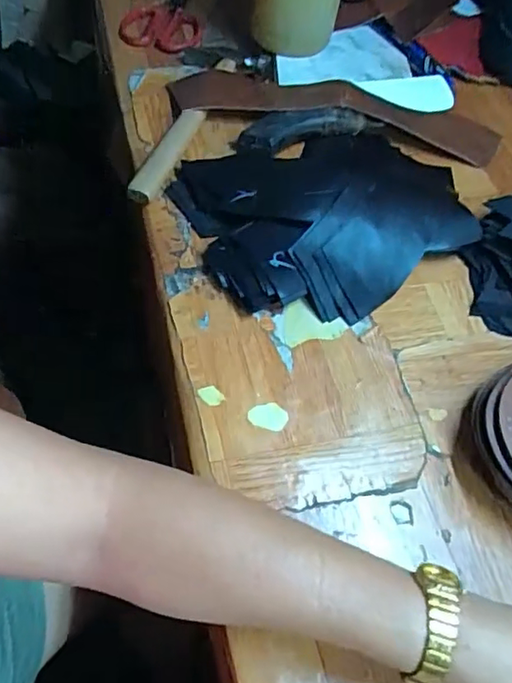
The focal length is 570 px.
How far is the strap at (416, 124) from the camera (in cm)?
57.2
